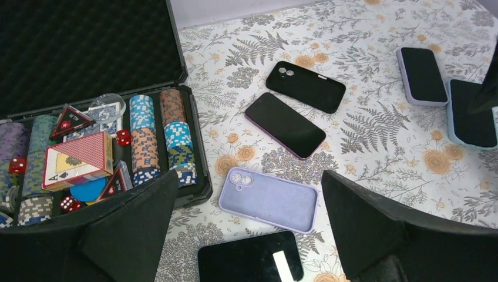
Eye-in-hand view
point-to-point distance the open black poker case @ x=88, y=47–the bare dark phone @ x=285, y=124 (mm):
374
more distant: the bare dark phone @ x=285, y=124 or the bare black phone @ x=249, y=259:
bare dark phone
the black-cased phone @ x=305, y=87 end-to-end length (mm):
153
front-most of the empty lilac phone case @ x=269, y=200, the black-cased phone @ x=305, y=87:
empty lilac phone case
